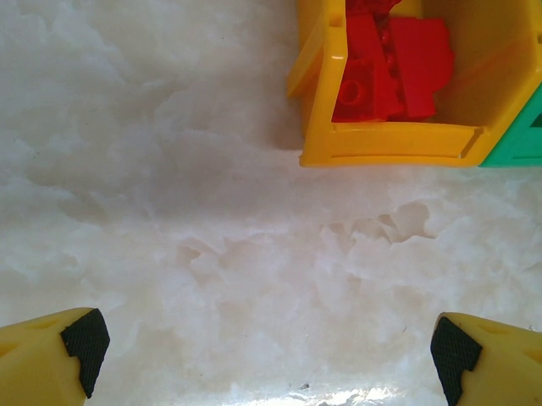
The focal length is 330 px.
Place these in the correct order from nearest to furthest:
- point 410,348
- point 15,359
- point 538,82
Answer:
1. point 15,359
2. point 538,82
3. point 410,348

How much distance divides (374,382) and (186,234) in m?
0.155

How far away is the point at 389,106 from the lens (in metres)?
0.199

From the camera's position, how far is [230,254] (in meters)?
0.206

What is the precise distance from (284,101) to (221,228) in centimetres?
9.4

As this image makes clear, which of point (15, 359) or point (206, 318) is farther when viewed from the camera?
point (206, 318)

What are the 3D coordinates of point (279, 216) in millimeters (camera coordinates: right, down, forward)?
(9, 7, 214)

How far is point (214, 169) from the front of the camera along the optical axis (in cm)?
20.9

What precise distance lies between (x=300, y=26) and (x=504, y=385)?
226mm

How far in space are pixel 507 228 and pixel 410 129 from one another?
133 mm

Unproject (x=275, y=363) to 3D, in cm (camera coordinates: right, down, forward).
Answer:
(0.6, 9.7, 20.5)

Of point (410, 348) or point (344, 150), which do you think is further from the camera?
point (410, 348)

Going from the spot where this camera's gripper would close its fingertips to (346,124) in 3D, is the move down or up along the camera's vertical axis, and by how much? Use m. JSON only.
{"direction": "up", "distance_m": 0.078}

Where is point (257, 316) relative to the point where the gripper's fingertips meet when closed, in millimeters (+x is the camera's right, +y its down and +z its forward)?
(-5, 34, 112)

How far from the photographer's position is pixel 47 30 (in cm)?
19.7

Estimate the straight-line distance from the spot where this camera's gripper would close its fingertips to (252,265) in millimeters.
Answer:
115

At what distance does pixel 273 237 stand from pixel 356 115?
88 mm

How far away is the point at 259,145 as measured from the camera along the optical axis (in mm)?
216

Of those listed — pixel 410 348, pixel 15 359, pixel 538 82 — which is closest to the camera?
pixel 15 359

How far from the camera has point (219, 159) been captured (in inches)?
8.28

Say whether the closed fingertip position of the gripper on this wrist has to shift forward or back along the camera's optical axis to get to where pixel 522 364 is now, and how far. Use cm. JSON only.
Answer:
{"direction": "back", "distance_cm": 3.1}

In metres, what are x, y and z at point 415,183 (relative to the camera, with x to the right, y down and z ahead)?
(0.107, -0.016, 0.236)

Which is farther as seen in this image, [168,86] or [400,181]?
[400,181]

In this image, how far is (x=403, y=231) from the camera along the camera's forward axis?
9.08 inches

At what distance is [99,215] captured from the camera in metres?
0.193

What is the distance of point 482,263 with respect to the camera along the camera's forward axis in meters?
0.241

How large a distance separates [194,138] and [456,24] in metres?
0.181
